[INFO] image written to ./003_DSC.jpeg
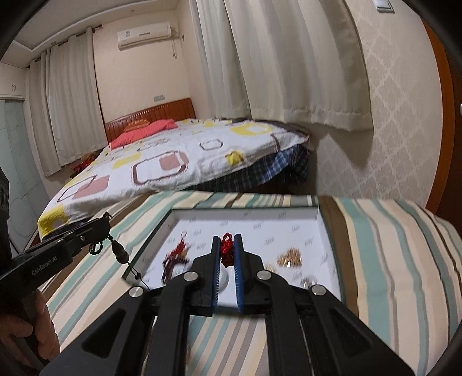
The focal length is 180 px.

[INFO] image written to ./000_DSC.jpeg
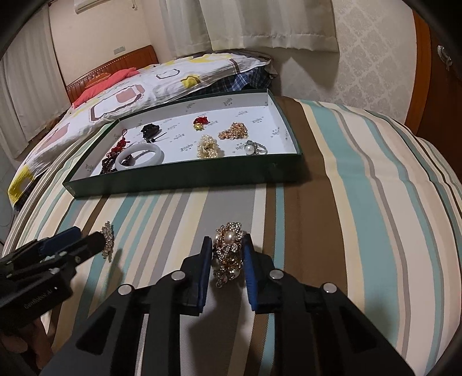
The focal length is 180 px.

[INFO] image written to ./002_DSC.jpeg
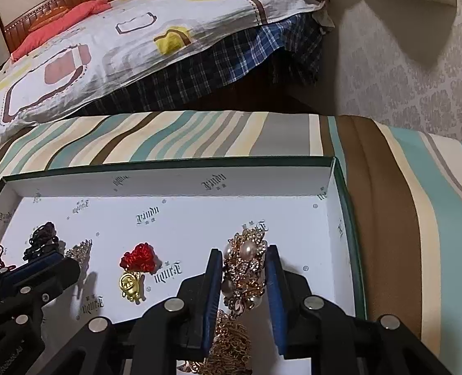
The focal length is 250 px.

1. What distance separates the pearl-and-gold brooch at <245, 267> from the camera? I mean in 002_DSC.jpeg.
Seen from the camera, the pearl-and-gold brooch at <245, 267> lies at a depth of 0.131 m.
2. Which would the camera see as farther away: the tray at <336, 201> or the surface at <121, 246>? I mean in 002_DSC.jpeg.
Depth comparison of the tray at <336, 201> and the surface at <121, 246>: the farther is the surface at <121, 246>.
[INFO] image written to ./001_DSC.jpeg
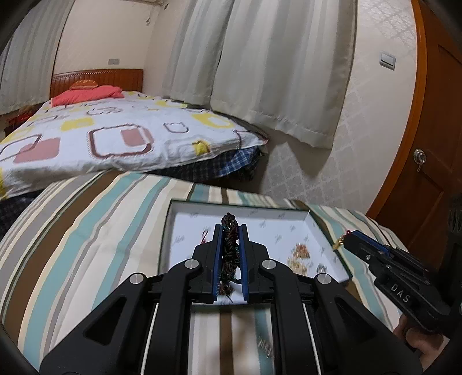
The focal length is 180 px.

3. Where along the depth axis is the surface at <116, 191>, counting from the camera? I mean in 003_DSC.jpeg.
The camera is separated from the surface at <116, 191> by 0.613 m.
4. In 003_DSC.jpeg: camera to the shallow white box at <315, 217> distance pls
The shallow white box at <315, 217> lies at roughly 0.329 m from the camera.
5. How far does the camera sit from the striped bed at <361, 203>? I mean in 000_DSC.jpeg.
The camera sees the striped bed at <361, 203> at a depth of 0.137 m.
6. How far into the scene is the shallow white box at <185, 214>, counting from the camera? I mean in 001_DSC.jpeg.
The range from the camera to the shallow white box at <185, 214> is 0.356 m.
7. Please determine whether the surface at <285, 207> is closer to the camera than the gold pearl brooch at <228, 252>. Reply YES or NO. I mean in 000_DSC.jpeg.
NO
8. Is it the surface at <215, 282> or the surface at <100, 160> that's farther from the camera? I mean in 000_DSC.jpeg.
Of the surface at <215, 282> and the surface at <100, 160>, the more distant from the viewpoint is the surface at <100, 160>.
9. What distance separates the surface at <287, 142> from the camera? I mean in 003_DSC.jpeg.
The camera is separated from the surface at <287, 142> by 0.833 m.
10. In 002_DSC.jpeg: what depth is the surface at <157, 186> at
The picture puts the surface at <157, 186> at a depth of 0.176 m.
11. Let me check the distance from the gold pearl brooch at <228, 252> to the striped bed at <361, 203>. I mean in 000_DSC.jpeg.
Going straight from the gold pearl brooch at <228, 252> to the striped bed at <361, 203> covers 0.137 m.
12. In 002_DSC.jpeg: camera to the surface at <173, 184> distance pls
The range from the camera to the surface at <173, 184> is 0.171 m.
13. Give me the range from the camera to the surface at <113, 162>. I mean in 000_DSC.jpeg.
From where the picture was taken, the surface at <113, 162> is about 0.247 m away.
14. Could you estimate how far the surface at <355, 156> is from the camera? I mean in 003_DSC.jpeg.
The picture puts the surface at <355, 156> at a depth of 0.648 m.
